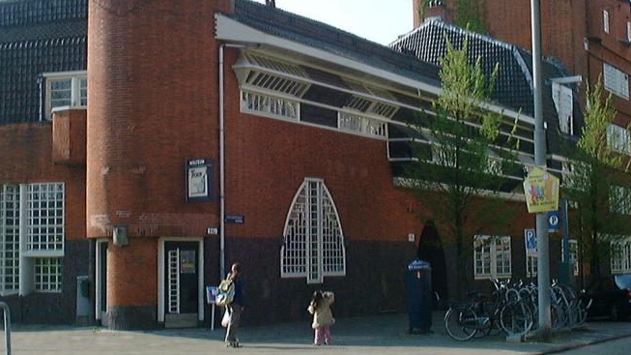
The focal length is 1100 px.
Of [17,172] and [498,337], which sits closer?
[498,337]

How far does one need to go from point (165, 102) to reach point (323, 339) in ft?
22.6

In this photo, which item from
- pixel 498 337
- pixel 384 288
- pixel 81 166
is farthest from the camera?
pixel 384 288

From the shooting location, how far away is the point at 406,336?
23.4 meters

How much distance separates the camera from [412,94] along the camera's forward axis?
33.4m

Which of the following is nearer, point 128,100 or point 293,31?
point 128,100

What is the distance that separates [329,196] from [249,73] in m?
4.87

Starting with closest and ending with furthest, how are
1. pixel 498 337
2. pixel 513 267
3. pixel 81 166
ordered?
pixel 498 337 < pixel 81 166 < pixel 513 267

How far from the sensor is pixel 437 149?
27.8 metres

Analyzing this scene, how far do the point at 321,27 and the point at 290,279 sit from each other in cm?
1014

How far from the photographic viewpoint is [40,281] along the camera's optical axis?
28.0 m

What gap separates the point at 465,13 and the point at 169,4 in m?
30.2

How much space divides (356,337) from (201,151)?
5.55 metres

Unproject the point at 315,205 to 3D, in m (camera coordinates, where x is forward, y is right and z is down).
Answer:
(29.22, 0.00, 0.74)

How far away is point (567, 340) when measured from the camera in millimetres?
21808

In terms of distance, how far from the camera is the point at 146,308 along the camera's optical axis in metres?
24.5

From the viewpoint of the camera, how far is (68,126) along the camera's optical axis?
26504 millimetres

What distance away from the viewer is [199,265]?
82.6 feet

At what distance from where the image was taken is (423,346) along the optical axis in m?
20.5

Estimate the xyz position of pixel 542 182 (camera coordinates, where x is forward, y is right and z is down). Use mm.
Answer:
(21417, 4434, 94)

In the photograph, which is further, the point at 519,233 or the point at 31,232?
the point at 519,233

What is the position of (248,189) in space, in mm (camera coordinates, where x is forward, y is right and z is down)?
(26395, -1598, 276)

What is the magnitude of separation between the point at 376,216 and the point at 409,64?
9141mm
